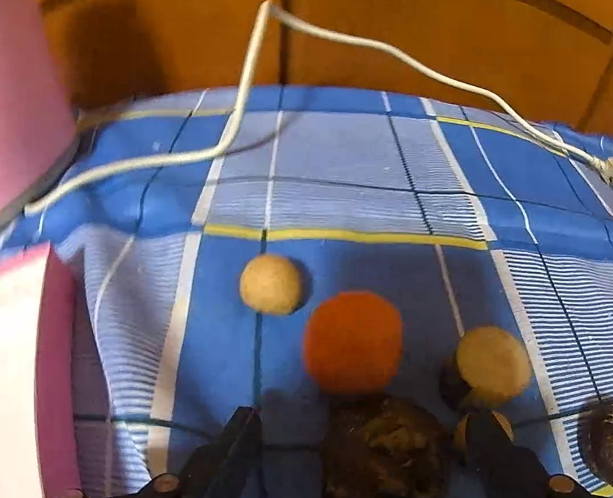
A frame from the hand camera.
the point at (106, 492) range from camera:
0.09 metres
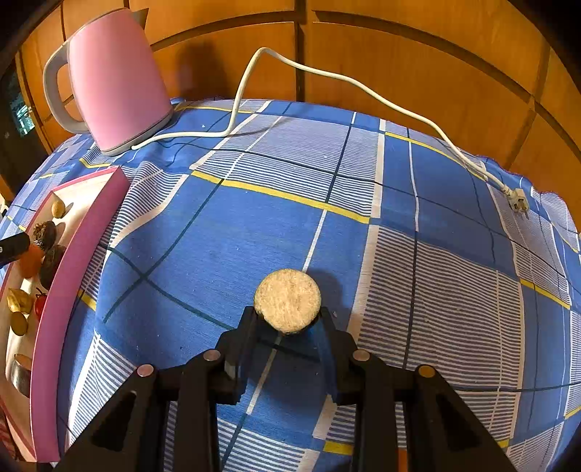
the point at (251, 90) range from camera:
0.31 metres
